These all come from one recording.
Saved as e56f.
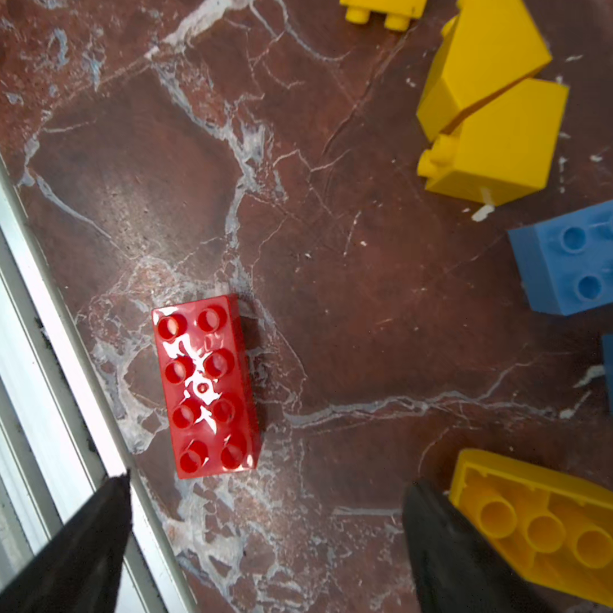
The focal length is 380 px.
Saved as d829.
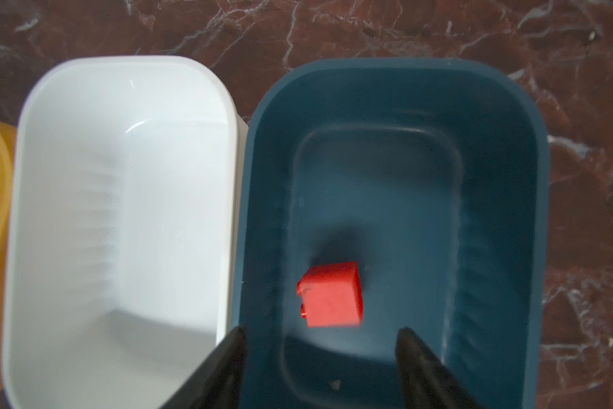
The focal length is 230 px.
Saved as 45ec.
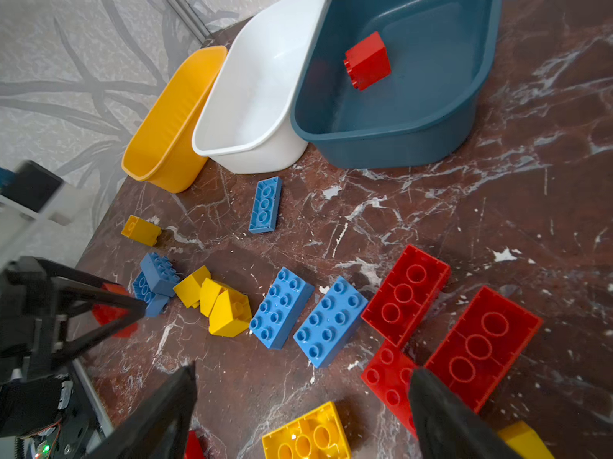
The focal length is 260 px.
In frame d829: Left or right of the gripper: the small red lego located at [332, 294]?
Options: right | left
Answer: right
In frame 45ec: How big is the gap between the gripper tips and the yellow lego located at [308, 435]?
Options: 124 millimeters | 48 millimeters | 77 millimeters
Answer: 124 millimeters
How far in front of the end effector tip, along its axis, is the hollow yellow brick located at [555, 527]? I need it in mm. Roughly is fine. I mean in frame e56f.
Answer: 19 millimeters.
